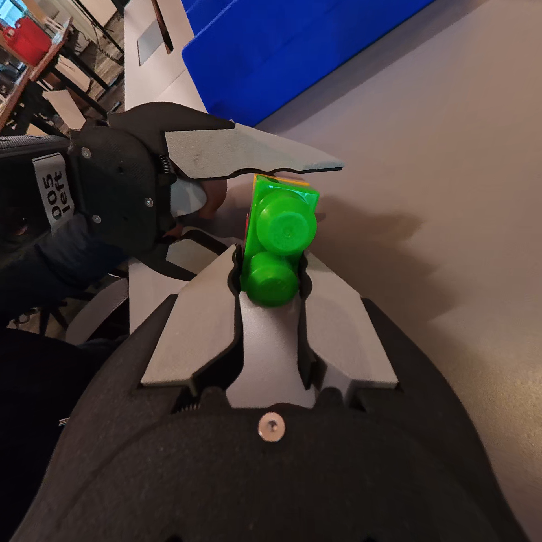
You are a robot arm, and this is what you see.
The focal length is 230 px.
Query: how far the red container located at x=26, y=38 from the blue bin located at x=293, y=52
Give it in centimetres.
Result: ~459.0 cm
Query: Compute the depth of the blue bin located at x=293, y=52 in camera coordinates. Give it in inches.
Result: Close to 9.0 in.
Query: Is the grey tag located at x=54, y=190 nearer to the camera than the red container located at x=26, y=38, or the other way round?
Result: I'd say the grey tag.
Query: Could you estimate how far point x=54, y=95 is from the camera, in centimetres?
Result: Estimated at 279.9 cm.
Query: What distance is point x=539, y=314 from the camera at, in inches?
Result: The depth is 4.7 in.
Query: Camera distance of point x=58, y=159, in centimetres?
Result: The depth is 12.5 cm.
